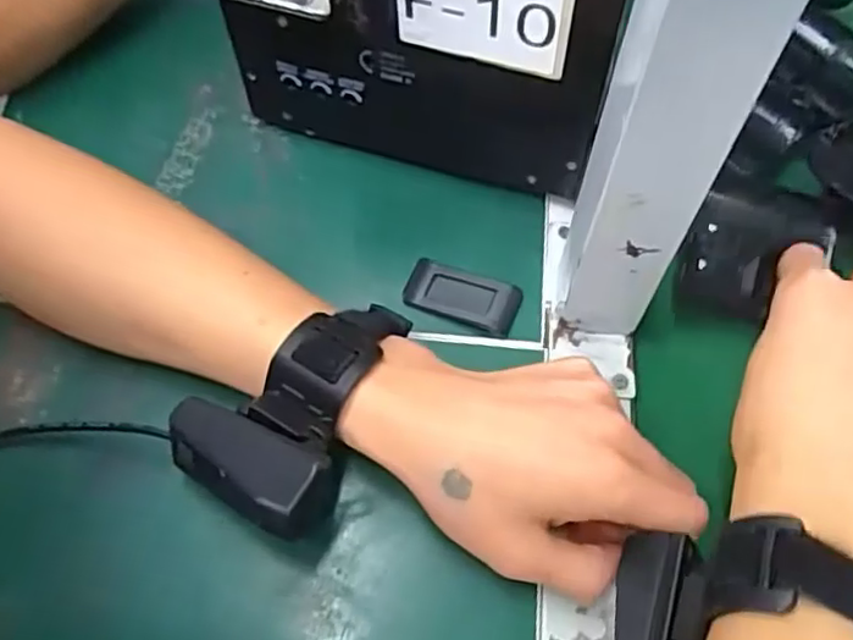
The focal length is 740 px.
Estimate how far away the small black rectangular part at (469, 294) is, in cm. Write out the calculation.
Edges: (407, 279), (516, 317)
Real span ≈ 5.7 cm
Span in the image = √((516 − 407)² + (317 − 279)²) = 115 px
Distance from the camera = focal length × real span ÷ span in the image = 740 × 5.7 ÷ 115 = 36.7 cm
